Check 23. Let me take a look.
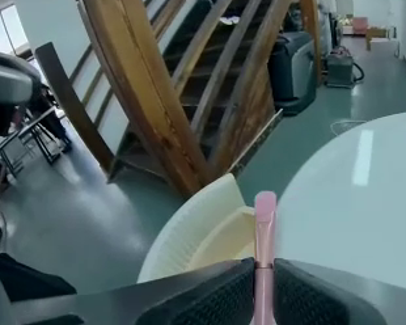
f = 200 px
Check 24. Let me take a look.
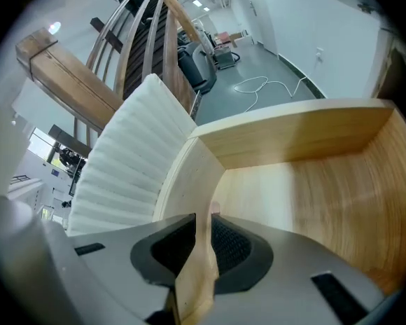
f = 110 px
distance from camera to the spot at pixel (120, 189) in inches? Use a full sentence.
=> The spot at pixel (120, 189) has a depth from the camera of 2.8 in.
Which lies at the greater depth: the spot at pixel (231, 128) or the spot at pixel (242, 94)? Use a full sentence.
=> Of the two, the spot at pixel (231, 128) and the spot at pixel (242, 94), the farther is the spot at pixel (242, 94).
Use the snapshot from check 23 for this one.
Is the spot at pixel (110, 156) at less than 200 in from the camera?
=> yep
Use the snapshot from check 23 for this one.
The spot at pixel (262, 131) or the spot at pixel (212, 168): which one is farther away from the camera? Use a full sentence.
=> When the spot at pixel (262, 131) and the spot at pixel (212, 168) are compared by camera distance, the farther is the spot at pixel (262, 131).
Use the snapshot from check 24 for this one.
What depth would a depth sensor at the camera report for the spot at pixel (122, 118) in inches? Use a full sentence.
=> Seen from the camera, the spot at pixel (122, 118) lies at a depth of 3.3 in.
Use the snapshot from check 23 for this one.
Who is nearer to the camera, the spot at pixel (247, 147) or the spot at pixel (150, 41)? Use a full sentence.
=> Out of the spot at pixel (247, 147) and the spot at pixel (150, 41), closest to the camera is the spot at pixel (150, 41).
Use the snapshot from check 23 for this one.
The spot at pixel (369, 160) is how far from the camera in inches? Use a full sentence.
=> The distance between the camera and the spot at pixel (369, 160) comes out to 6.5 in.
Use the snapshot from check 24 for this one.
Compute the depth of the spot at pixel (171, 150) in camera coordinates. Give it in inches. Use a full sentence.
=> Seen from the camera, the spot at pixel (171, 150) lies at a depth of 4.3 in.
